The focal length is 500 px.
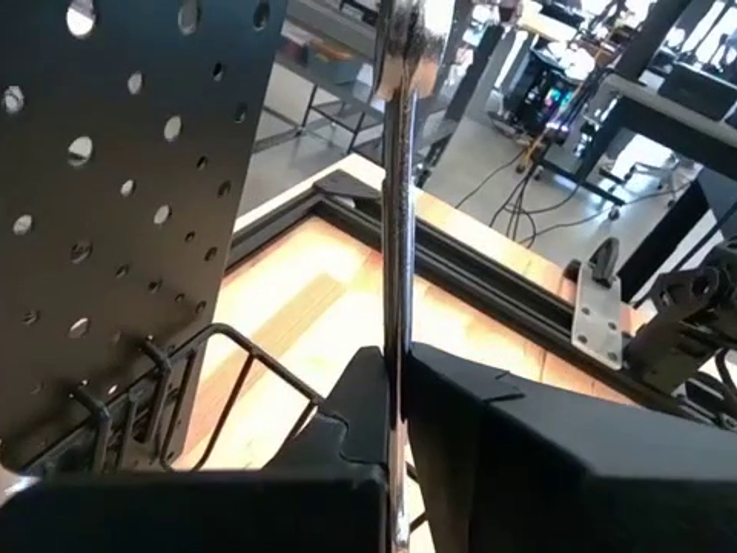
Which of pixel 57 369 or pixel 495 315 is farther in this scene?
pixel 495 315

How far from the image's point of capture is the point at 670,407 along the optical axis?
458 millimetres

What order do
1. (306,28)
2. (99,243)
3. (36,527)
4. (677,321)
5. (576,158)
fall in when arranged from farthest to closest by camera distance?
1. (576,158)
2. (306,28)
3. (677,321)
4. (99,243)
5. (36,527)

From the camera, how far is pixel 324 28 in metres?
1.959

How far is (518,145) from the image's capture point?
3667mm

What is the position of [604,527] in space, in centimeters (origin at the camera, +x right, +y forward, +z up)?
(2.1, 4.4, -2.2)

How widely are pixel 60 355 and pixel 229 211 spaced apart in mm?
68

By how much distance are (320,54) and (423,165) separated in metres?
0.698

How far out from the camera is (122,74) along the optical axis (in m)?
0.102

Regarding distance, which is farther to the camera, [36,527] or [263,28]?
[263,28]

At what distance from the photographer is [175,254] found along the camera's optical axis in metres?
0.152

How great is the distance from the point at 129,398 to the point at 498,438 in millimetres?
142

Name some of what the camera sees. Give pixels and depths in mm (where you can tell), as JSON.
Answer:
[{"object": "held wrench", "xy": [395, 231]}, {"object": "perforated panel", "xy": [105, 200], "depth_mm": 115}]

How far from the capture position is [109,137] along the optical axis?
107 millimetres

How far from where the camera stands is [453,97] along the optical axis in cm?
230.7

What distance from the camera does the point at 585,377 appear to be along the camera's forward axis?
473mm

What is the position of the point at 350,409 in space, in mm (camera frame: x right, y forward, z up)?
(-3, 73, -19)

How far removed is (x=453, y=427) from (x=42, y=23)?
9.5 centimetres
